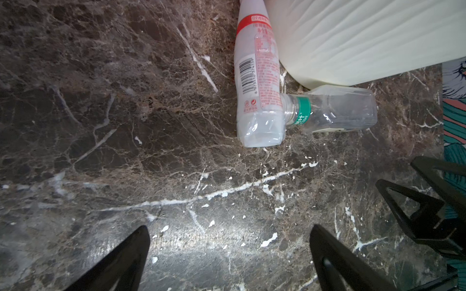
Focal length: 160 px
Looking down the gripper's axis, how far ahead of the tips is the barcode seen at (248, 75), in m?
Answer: 0.13 m
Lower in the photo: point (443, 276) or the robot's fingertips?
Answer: point (443, 276)
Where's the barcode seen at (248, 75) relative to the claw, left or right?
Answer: right
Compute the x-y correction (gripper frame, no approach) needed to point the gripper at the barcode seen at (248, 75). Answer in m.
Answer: right by 0.02 m; up by 0.07 m
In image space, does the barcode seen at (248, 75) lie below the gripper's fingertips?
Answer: no
